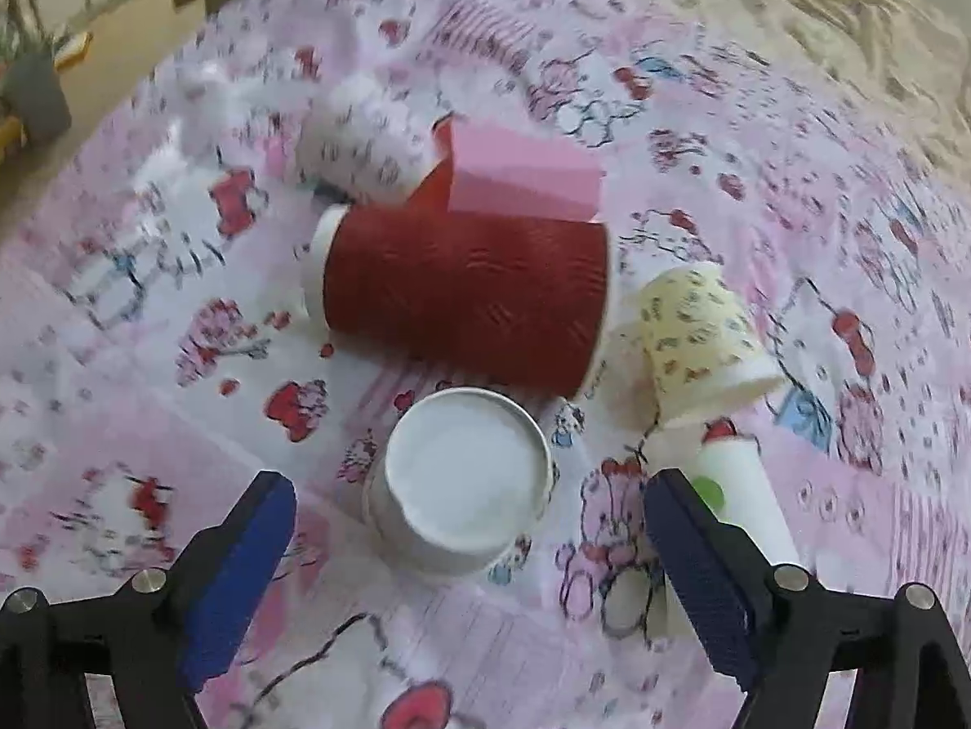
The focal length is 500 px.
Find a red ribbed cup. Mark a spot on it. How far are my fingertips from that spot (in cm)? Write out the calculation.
Where the fingertips would meet: pixel (472, 479), depth ≈ 12.9 cm
Red ribbed cup: pixel (505, 297), depth ≈ 19.7 cm
Ahead = object depth - fingertip depth = 19.7 - 12.9 = 6.8 cm
Right of the fingertips ≈ 1.3 cm
Down from the fingertips ≈ -5.3 cm
Distance = √(ahead² + right² + down²) = √(6.8² + 1.3² + (-5.3)²) = 8.7 cm
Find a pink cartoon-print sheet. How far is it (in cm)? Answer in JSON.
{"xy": [137, 356], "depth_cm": 22.4}
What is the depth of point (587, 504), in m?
0.224
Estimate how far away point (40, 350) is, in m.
0.201
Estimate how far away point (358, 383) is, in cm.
24.1
